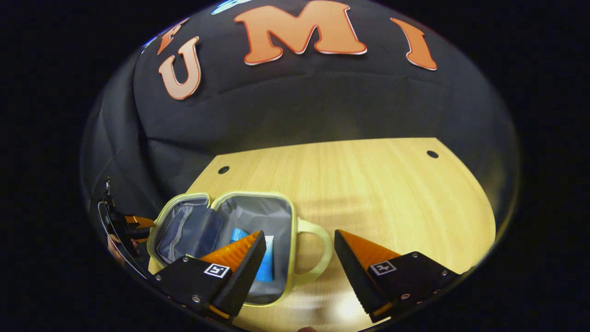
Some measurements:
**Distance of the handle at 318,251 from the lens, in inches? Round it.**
10 in.

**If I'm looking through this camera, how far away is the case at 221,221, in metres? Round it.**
0.31 m.

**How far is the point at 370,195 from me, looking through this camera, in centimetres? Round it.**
35 cm.

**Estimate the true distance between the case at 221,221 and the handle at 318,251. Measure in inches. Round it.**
10 in.

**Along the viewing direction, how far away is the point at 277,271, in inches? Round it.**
9 in.

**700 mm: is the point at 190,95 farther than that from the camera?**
No.

